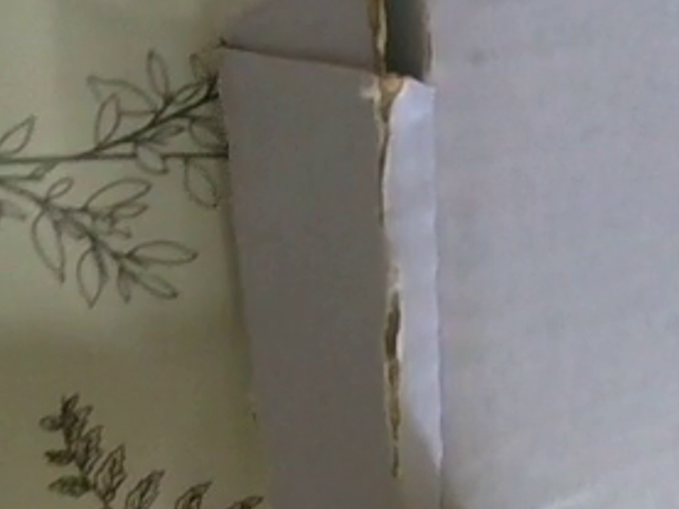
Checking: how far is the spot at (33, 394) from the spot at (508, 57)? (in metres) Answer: 0.054
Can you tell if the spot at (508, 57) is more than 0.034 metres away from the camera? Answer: Yes
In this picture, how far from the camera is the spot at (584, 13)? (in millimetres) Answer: 79
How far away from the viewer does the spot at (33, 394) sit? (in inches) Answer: 3.7
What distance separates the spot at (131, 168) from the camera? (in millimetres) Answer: 93
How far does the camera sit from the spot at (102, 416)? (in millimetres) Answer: 97
